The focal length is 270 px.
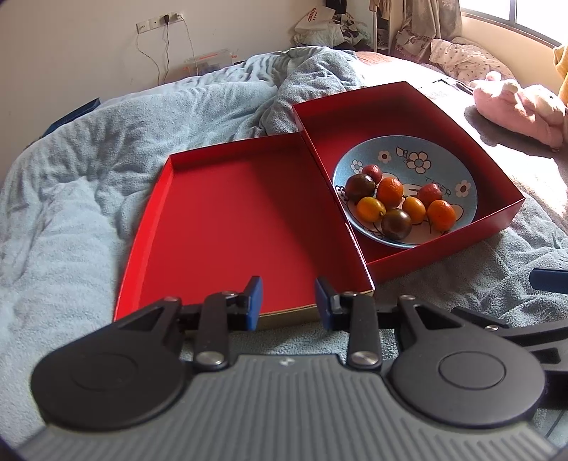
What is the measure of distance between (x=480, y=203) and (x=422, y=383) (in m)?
0.34

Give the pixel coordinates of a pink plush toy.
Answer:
(518,106)

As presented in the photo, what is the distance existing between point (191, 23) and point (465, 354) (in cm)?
212.8

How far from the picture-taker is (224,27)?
61.58 inches

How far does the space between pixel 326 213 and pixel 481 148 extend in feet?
0.82

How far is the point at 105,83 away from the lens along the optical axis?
137.0cm

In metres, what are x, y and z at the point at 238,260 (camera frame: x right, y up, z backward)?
(-0.056, -0.047, -0.294)

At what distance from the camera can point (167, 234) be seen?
0.33 meters

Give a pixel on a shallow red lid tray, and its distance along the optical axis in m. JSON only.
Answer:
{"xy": [231, 220], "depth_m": 0.344}

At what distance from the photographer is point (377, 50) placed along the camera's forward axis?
1822mm

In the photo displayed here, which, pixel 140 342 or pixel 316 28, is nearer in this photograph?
pixel 140 342

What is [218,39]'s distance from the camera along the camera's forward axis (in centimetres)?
159.8

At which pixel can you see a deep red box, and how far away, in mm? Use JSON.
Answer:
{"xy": [497, 170], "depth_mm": 270}

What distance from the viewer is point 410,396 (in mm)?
44

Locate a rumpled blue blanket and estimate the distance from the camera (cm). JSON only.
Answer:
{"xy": [71, 184], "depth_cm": 35.4}

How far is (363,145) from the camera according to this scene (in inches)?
15.12

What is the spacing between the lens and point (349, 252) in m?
0.26

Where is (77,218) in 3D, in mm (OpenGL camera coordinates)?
(-314, 0, -302)

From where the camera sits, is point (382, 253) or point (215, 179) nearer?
point (382, 253)

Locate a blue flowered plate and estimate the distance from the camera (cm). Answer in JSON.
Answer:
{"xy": [422, 156], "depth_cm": 36.6}

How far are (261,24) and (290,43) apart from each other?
13.58 inches
